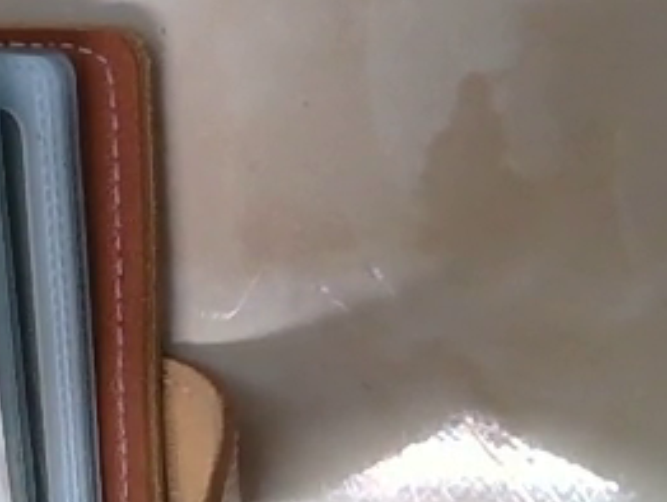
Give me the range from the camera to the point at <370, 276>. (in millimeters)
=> 114 millimeters, roughly.
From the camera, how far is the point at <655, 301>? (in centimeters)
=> That's 10.3 centimeters.
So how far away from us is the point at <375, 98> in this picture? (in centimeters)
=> 10.7 centimeters from the camera.
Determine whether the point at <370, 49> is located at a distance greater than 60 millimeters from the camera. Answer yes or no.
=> yes
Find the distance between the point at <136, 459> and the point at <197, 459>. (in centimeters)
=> That's roughly 0.8 centimeters.
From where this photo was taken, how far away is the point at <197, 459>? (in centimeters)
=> Approximately 12.7 centimeters.
